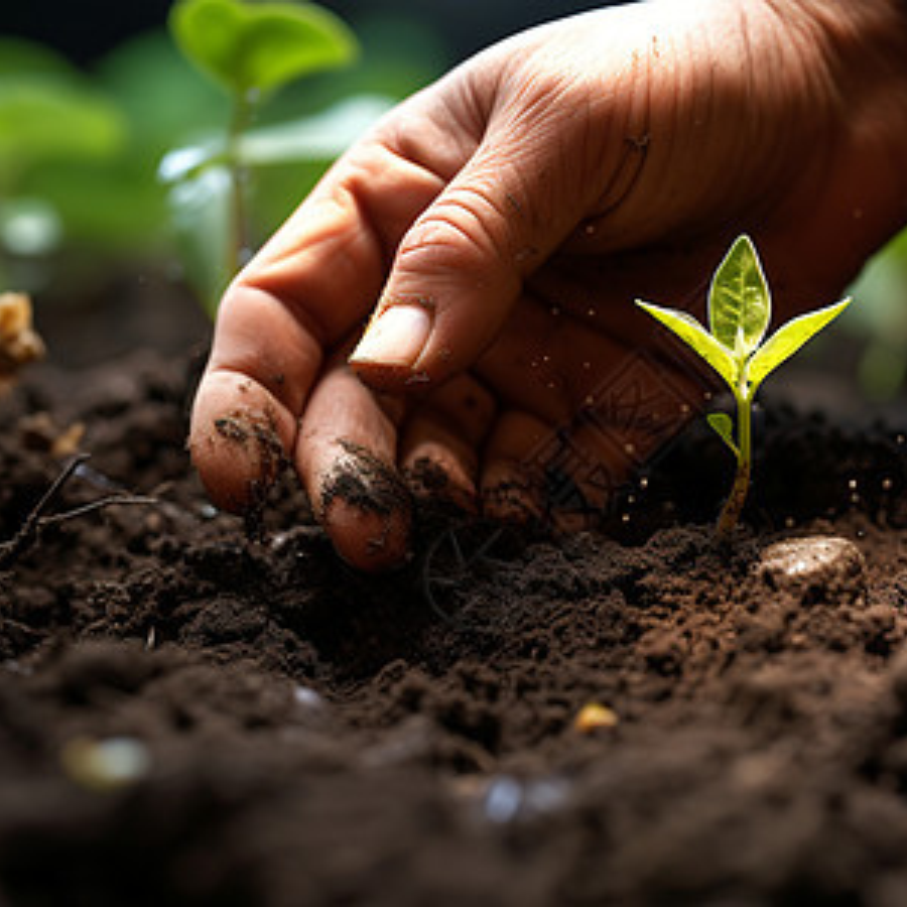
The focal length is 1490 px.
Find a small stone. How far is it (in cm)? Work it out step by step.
Location: (814, 566)
Opposite edges: (760, 563), (863, 569)
Span in the image = √((863 - 760)² + (569 - 563)²) = 103 px
True span ≈ 2.0 cm
Depth = focal length · true span / span in the image = 1490 · 2.0 / 103 = 28.9 cm
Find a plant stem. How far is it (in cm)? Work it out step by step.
Location: (237, 185)
Opposite edges: (231, 279), (240, 92)
Span in the image = √((240 - 231)² + (279 - 92)²) = 187 px
True span ≈ 5.9 cm
Depth = focal length · true span / span in the image = 1490 · 5.9 / 187 = 47.0 cm
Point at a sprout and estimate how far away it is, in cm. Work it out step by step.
Location: (742, 352)
Opposite edges: (733, 530), (745, 237)
Span in the image = √((745 - 733)² + (530 - 237)²) = 293 px
True span ≈ 6.0 cm
Depth = focal length · true span / span in the image = 1490 · 6.0 / 293 = 30.5 cm
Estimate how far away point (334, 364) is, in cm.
36.5
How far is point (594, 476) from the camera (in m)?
0.359
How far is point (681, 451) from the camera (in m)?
0.376
